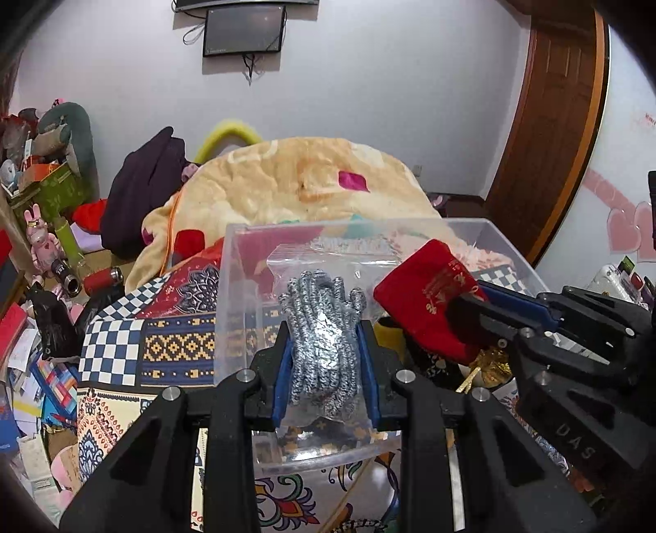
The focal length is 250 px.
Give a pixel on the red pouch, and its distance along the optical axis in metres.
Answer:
(426, 295), 0.128 metres

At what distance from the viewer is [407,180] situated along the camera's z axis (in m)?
0.75

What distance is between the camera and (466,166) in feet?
5.93

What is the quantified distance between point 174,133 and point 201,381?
144.8 centimetres

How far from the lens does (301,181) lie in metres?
0.63

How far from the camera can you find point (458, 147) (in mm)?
1657

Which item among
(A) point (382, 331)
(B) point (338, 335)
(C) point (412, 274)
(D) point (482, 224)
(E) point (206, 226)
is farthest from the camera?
(E) point (206, 226)

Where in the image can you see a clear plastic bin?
(233, 287)

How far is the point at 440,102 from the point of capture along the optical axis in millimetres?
1361

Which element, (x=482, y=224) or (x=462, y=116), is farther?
(x=462, y=116)

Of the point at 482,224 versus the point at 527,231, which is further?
the point at 527,231

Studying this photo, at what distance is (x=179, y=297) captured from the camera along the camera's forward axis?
275 millimetres

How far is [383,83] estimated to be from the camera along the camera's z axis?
1.21 metres

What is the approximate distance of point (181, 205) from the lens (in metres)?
0.53

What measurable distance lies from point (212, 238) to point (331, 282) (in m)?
0.44

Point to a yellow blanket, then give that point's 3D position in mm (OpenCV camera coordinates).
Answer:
(303, 184), at (-64, -206, 625)

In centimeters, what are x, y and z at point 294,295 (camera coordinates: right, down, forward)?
(-1.5, 1.4, 11.3)

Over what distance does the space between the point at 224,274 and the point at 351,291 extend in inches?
2.96

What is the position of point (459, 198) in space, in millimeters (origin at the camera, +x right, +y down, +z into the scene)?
(1195, -603, 2022)

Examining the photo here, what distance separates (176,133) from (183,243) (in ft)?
3.54

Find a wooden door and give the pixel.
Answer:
(553, 122)
